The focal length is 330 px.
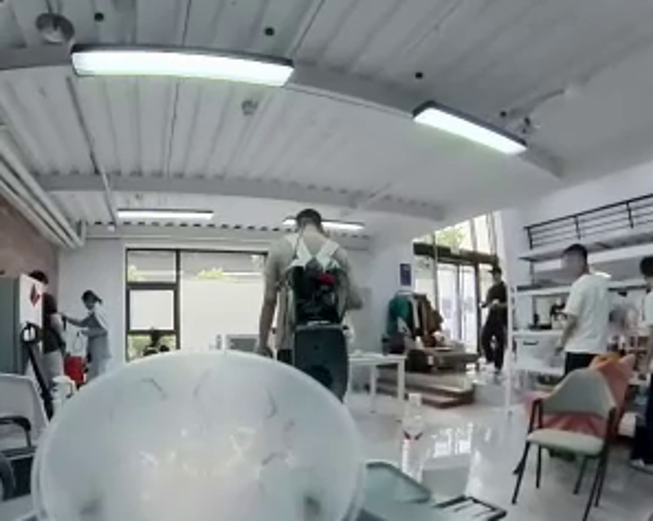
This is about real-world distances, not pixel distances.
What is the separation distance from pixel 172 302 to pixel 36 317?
3047 millimetres

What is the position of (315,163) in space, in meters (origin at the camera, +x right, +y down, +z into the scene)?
(-0.094, -1.085, 3.857)

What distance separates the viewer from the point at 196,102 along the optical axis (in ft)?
8.28

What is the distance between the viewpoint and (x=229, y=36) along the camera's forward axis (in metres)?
1.96

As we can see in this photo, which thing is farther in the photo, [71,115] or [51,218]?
[51,218]

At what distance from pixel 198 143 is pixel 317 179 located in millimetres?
1586

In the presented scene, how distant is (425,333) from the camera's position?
22.045ft

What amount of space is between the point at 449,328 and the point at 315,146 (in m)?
4.87

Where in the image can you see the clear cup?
[196, 482]

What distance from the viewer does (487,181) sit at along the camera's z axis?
14.908 ft

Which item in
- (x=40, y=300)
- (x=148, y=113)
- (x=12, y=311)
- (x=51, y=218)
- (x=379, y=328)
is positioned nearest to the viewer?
(x=12, y=311)

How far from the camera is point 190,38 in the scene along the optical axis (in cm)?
189.3

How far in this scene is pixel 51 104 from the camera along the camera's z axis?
1993 mm

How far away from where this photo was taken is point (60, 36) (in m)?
1.16

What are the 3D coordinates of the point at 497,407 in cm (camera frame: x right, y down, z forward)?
(241.9, 183.2, 432.3)

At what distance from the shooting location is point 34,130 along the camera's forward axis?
2175mm

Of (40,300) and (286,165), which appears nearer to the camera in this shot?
(40,300)

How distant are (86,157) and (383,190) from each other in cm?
361.7
